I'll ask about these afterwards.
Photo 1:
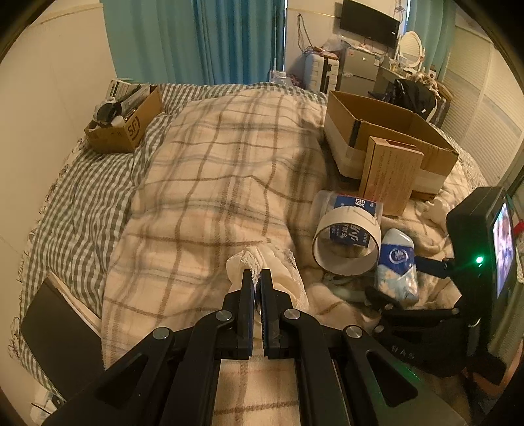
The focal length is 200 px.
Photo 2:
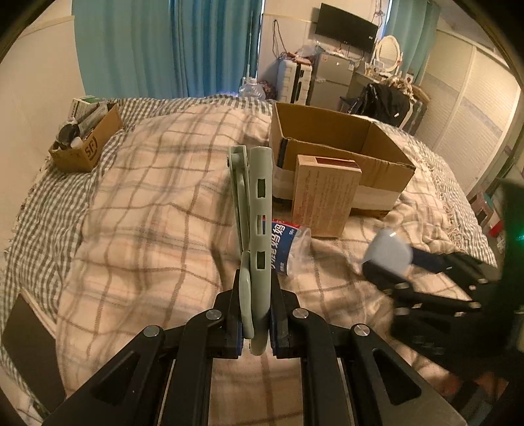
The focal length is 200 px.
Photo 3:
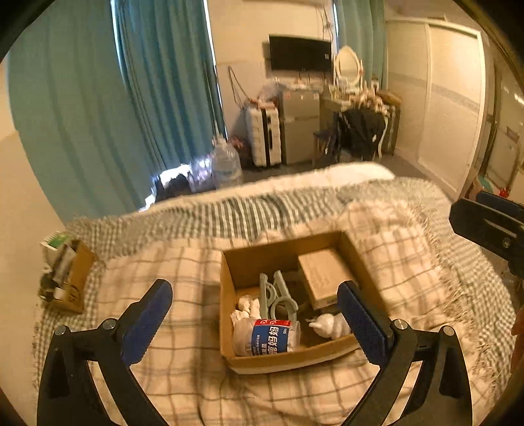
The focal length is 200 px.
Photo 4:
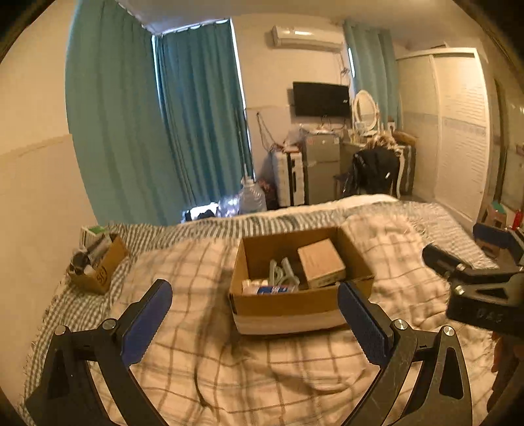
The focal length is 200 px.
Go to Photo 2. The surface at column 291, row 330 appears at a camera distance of 73 millimetres.
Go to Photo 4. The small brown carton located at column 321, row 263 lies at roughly 367 millimetres from the camera.
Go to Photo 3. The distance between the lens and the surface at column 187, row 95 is 1720 millimetres.
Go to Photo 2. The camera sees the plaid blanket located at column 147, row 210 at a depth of 229 millimetres.
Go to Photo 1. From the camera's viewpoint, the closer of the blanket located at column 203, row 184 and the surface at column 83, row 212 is the blanket located at column 203, row 184.
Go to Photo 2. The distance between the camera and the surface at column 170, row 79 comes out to 1585 millimetres.
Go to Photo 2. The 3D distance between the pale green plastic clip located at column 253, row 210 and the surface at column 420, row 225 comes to 392 millimetres.
